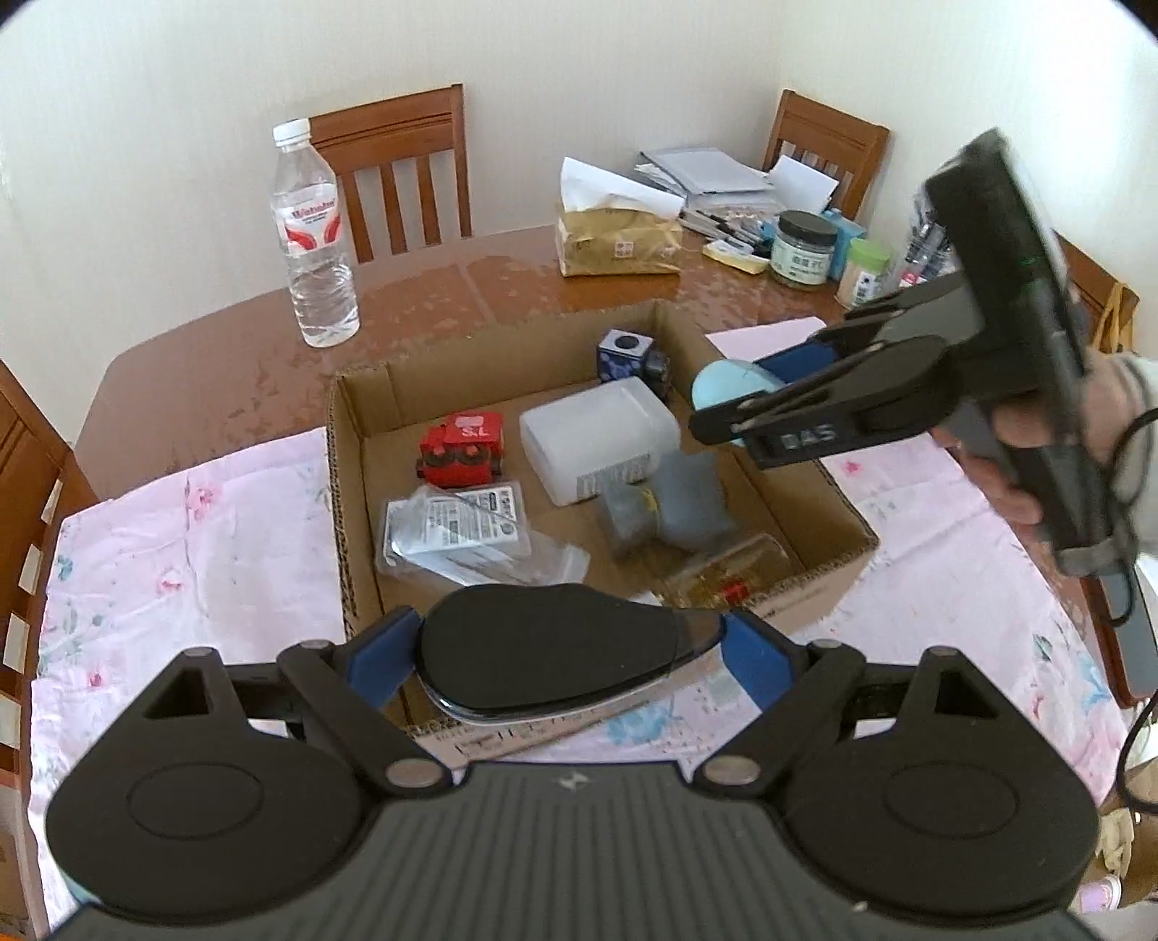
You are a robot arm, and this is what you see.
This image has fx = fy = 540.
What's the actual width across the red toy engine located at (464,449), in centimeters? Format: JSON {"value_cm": 5.2}
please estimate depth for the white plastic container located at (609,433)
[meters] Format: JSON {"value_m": 0.318}
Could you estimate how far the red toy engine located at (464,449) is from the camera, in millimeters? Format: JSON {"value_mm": 327}
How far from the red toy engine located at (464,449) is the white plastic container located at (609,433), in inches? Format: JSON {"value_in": 3.5}
